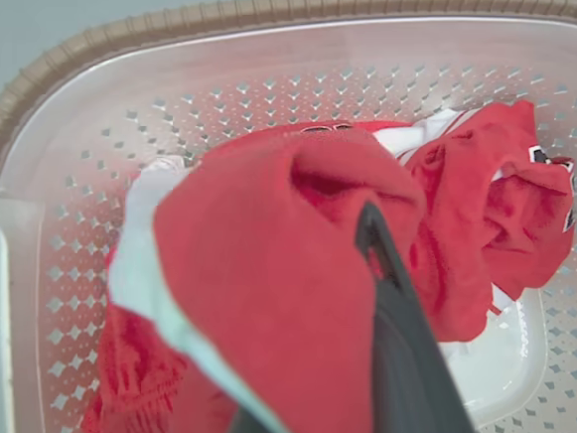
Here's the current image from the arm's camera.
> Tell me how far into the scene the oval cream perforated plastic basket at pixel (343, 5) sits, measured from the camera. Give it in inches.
around 7.4 in
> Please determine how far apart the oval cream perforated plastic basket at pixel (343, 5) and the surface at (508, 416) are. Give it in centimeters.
around 25.7 cm
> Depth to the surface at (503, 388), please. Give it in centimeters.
around 29.7 cm
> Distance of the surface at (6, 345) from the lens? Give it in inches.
around 7.2 in
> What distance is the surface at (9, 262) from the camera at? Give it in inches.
around 7.3 in
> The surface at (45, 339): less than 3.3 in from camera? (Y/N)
N
